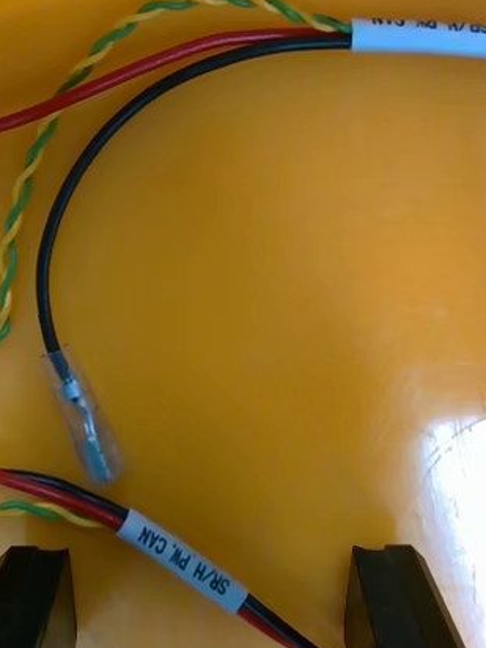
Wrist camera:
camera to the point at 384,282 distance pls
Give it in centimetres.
Approximately 9.8cm
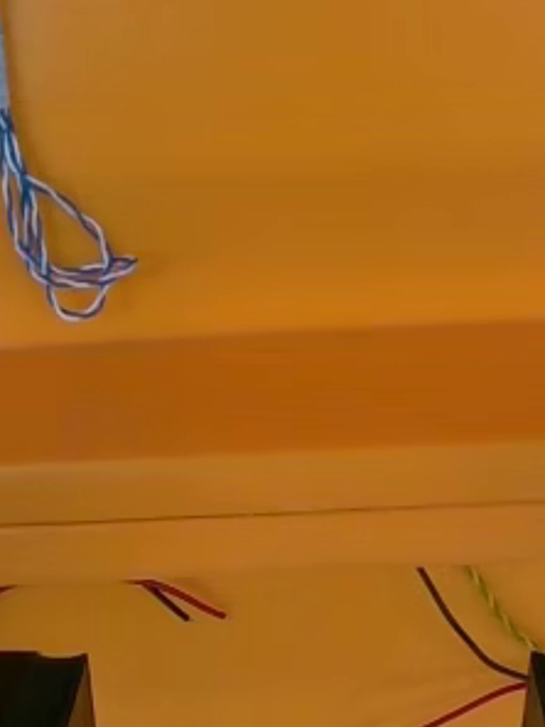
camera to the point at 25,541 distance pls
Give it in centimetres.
Approximately 23.4cm
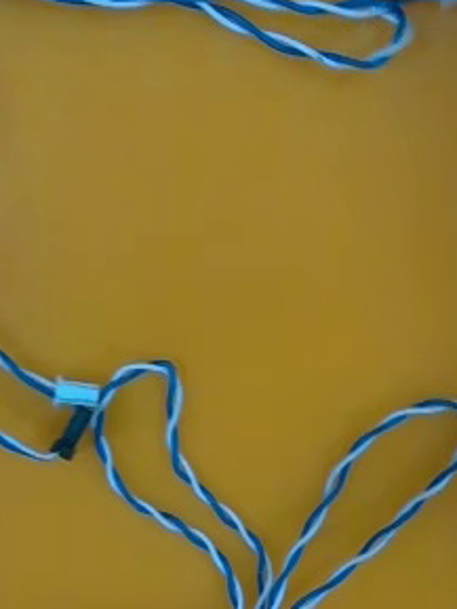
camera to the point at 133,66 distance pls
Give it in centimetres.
Approximately 14.7cm
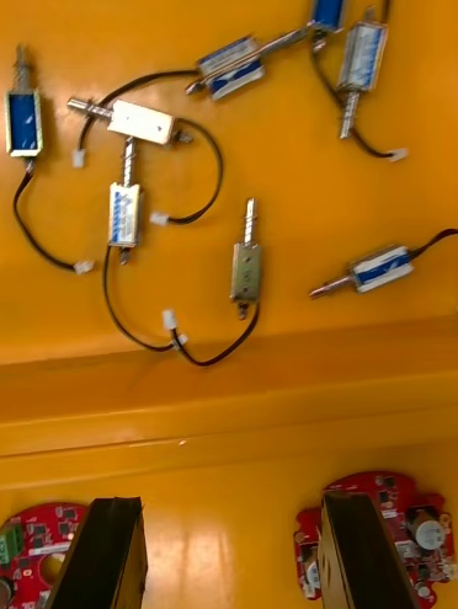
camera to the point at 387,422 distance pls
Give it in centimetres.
Approximately 20.3cm
